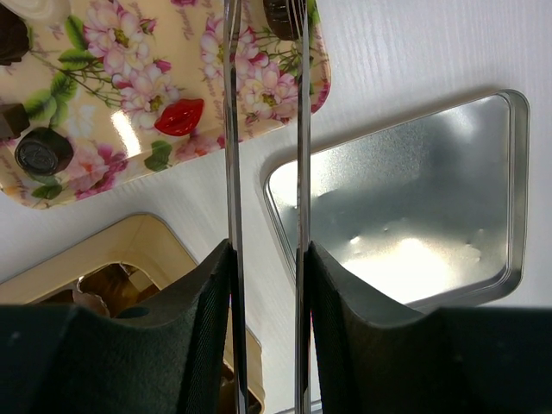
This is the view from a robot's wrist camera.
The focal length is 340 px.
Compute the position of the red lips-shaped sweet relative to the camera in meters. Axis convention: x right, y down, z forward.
(-0.058, -0.055, 0.203)
